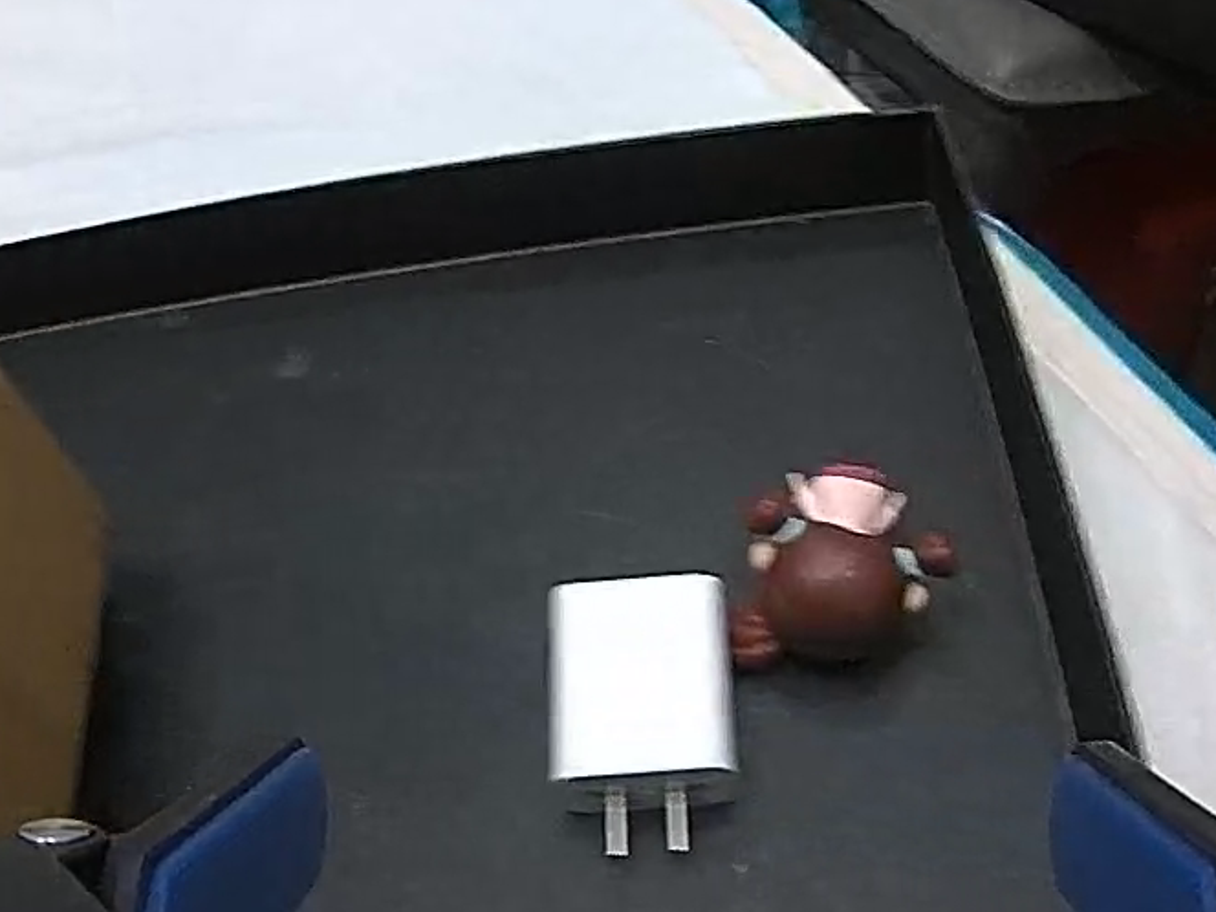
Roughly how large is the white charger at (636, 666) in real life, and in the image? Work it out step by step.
Actual size ≈ 4.8 cm
Edge pixels: (631, 578), (646, 806)
Apparent size = √((646 - 631)² + (806 - 578)²) = 228 px
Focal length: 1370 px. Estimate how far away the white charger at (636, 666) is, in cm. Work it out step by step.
Distance from the camera = focal length × actual size / apparent size = 1370 × 4.8 / 228 = 28.8 cm
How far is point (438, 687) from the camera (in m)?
0.29
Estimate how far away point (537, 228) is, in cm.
37.2
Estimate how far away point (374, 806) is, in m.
0.28
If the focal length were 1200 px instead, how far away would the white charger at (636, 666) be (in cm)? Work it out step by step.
Distance from the camera = focal length × actual size / apparent size = 1200 × 4.8 / 228 = 25.3 cm
